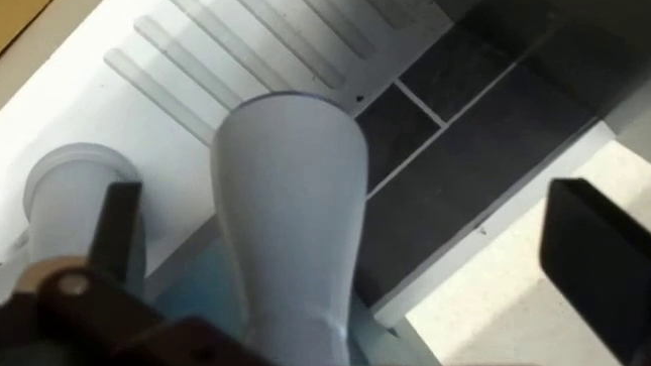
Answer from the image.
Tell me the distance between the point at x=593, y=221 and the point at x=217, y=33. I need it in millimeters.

187 millimeters

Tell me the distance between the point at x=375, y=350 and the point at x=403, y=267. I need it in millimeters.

33 millimeters

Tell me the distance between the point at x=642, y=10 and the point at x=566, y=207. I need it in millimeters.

43 millimeters

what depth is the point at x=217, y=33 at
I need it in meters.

0.297 meters

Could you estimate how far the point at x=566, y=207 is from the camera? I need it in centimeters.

16.2 centimeters

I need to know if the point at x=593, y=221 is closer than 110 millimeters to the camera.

No

